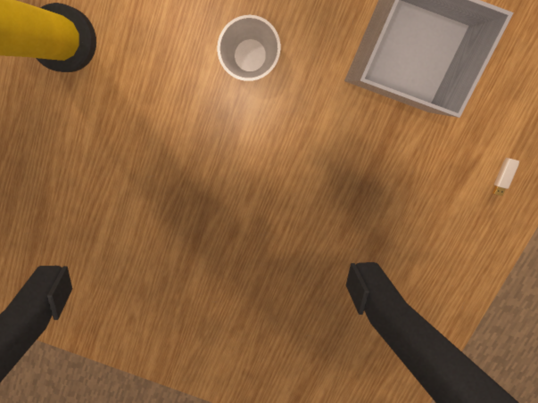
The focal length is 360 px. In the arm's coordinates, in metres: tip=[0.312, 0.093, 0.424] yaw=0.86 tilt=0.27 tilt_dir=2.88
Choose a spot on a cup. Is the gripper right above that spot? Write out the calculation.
Cup: at (248, 47)
Where the gripper would land: (244, 133)
Offset right in the picture ≈ 0.002 m
Offset up in the picture ≈ 0.118 m
Picture right, in the arm's axes = (cos(yaw), sin(yaw)) = (cos(0.86), sin(0.86)) = (0.652, 0.758)
Picture up, in the arm's axes = (-sin(yaw), cos(yaw)) = (-0.758, 0.652)
Move = offset right × picture right + offset up × picture up = 0.002 × (0.652, 0.758) + 0.118 × (-0.758, 0.652) = (-0.088, 0.078) m
Goal = tip + move = (0.312, 0.093) + (-0.088, 0.078) = (0.224, 0.171) m
Distance to move = √((-0.088)² + 0.078²) = 0.118 m
Lined up (within 0.02 m)? 0.118 ≥ 0.02, so no
